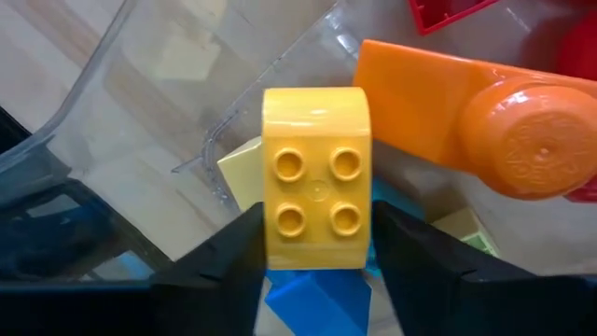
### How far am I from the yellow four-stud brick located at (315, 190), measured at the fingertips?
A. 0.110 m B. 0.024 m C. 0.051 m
B.

